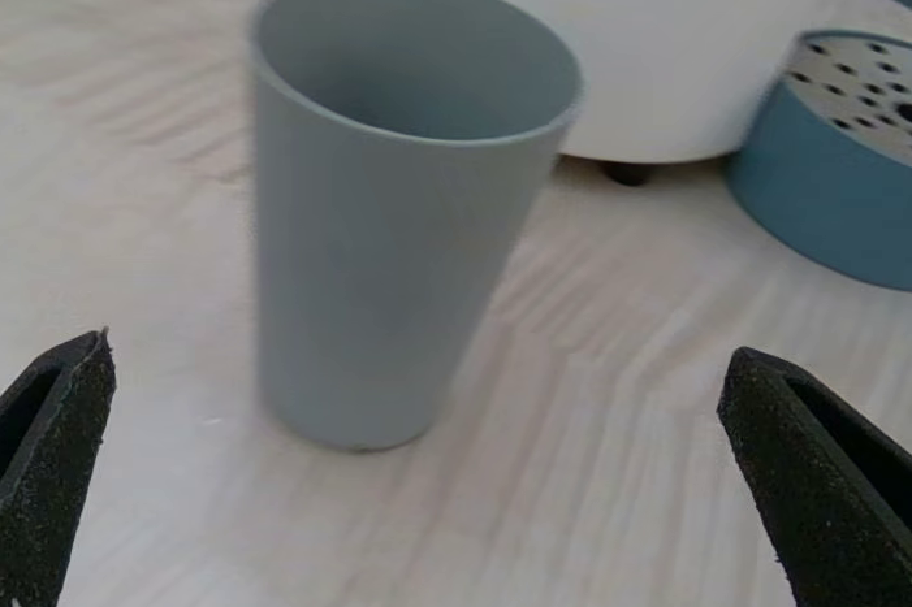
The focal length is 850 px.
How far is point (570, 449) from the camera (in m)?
0.269
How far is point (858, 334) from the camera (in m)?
0.323
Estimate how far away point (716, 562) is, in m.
0.247
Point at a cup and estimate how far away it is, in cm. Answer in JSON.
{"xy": [393, 203], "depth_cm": 18.6}
